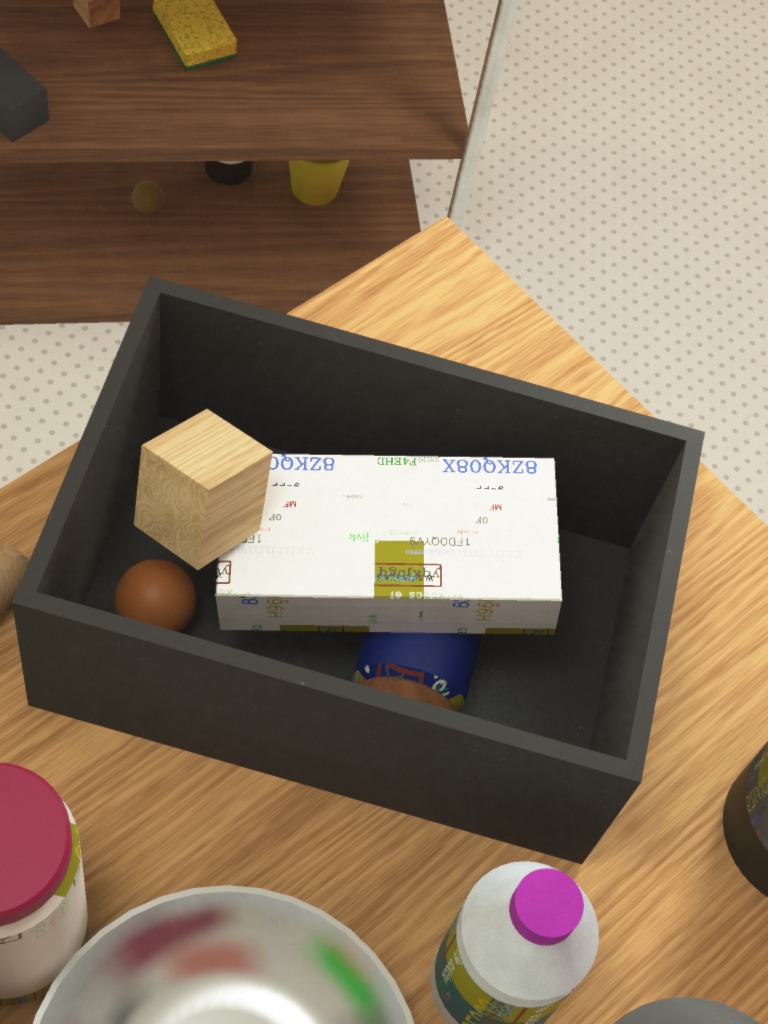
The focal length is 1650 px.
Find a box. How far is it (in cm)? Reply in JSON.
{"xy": [399, 547], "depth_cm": 82.5}
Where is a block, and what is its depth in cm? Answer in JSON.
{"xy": [202, 488], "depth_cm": 76.9}
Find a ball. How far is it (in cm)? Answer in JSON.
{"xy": [156, 595], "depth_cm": 85.6}
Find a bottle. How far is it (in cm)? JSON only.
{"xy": [515, 947], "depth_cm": 71.6}
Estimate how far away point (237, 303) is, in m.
0.86
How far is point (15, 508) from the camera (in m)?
0.92
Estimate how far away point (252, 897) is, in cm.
79.5
